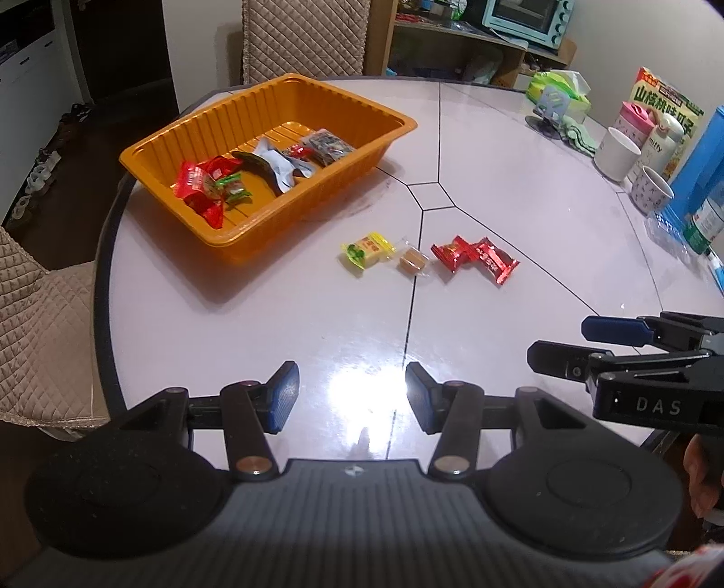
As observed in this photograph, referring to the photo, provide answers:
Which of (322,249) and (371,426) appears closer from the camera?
(371,426)

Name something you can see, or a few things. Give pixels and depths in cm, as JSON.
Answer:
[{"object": "ribbed orange plastic tray", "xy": [235, 131], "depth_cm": 38.6}]

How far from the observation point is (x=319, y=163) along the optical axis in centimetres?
39.1

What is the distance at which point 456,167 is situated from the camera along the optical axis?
16.84 inches

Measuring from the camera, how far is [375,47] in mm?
946

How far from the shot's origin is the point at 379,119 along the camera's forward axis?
0.37 meters

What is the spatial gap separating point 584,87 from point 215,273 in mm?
824

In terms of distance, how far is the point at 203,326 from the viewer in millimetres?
262

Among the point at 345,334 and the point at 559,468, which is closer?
the point at 559,468

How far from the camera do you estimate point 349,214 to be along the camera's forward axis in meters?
0.35

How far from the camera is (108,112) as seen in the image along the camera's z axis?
188.1 centimetres

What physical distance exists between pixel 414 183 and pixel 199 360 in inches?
12.13

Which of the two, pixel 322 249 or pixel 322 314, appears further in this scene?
pixel 322 249

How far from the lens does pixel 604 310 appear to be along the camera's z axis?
0.32 meters

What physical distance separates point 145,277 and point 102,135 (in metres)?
2.35

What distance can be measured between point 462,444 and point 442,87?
0.72 meters

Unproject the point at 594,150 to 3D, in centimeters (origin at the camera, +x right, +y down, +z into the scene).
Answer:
(50.3, -28.3, 52.9)

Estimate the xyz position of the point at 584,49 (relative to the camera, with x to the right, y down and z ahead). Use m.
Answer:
(0.999, -1.024, 0.921)
